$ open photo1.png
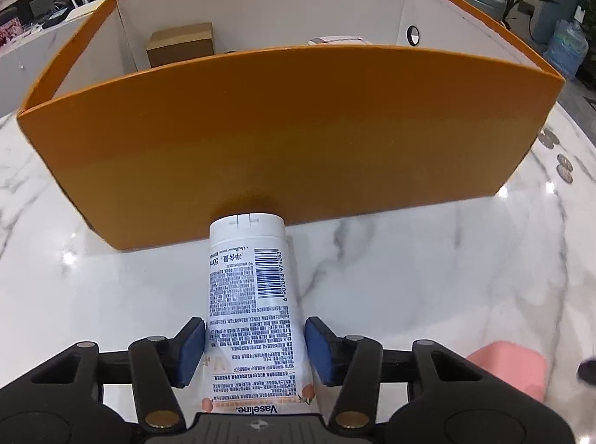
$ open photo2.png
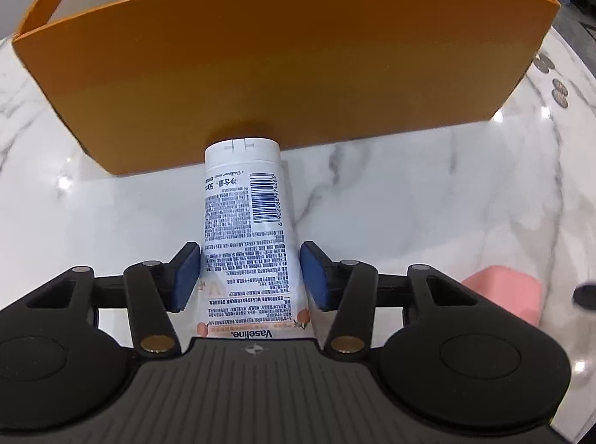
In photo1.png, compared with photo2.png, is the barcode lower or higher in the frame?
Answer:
Lower.
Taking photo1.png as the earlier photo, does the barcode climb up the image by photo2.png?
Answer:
Yes.
